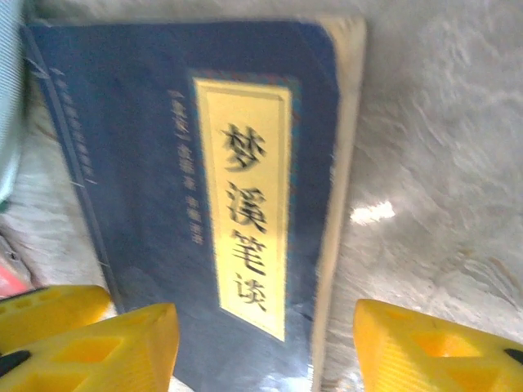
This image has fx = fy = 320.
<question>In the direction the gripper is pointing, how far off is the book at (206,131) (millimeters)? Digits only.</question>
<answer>37</answer>
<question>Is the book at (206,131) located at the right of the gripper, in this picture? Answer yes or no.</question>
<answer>No</answer>
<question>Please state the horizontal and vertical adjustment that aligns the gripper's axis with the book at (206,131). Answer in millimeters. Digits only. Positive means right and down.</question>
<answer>-20, -46</answer>
